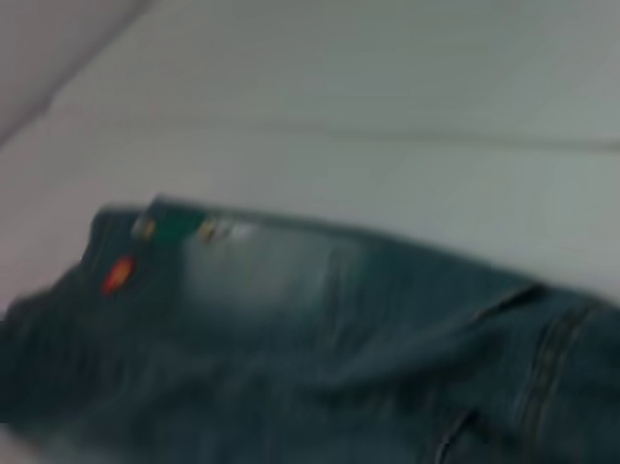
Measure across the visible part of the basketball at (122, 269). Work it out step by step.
True span ≈ 3.0 cm
Edges: (106, 293), (131, 256)
Apparent span = √((131 - 106)² + (293 - 256)²) = 45 px
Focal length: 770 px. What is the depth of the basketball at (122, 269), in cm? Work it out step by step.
Distance = focal length × true span / apparent span = 770 × 3.0 / 45 = 51.3 cm
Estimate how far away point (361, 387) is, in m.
0.383
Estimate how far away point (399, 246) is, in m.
0.444
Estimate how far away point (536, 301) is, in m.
0.363
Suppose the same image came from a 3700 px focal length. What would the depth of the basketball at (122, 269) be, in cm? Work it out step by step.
Distance = focal length × true span / apparent span = 3700 × 3.0 / 45 = 246.7 cm
